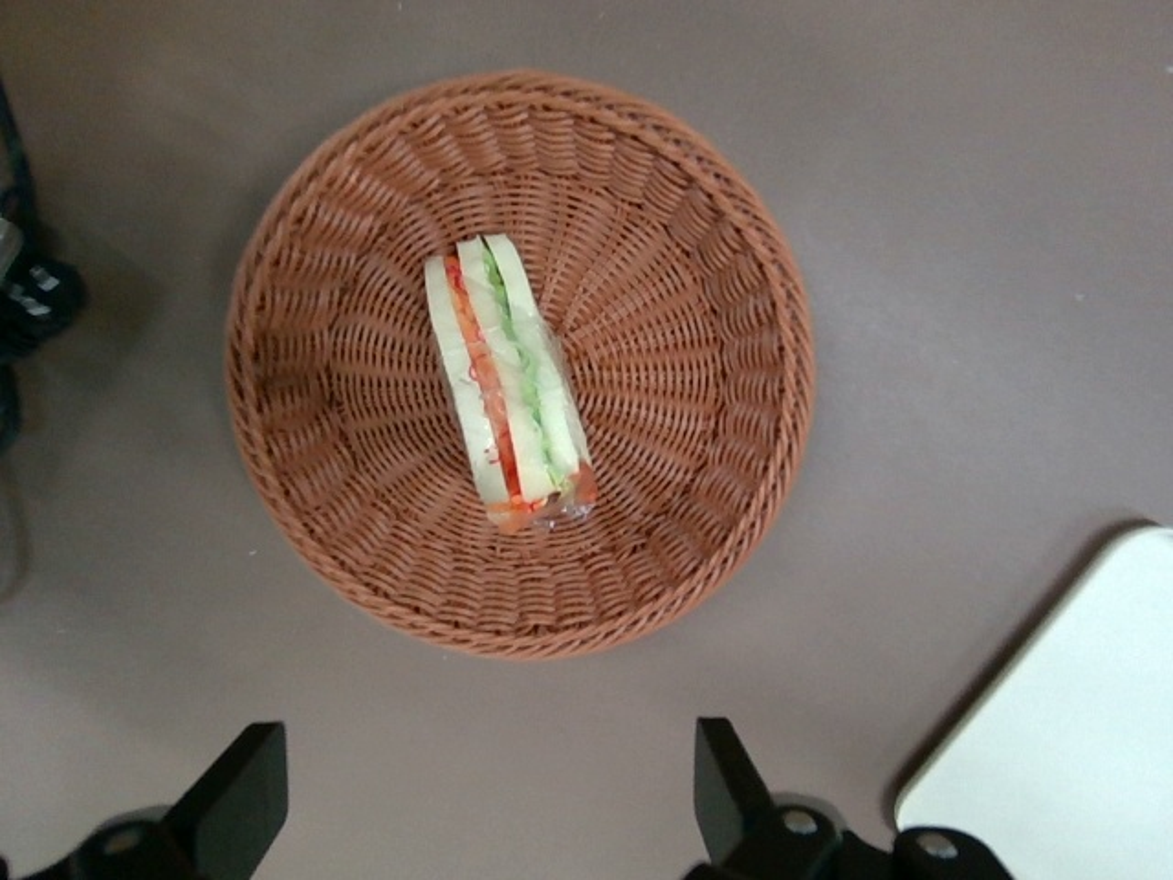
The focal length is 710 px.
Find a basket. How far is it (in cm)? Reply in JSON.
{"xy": [330, 497], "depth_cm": 38.9}
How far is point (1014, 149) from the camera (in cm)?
37.7
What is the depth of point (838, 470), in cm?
42.1
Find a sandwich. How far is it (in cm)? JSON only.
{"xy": [508, 382], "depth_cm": 31.0}
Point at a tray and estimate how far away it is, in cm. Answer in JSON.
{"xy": [1065, 732], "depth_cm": 46.1}
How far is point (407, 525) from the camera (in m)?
0.414
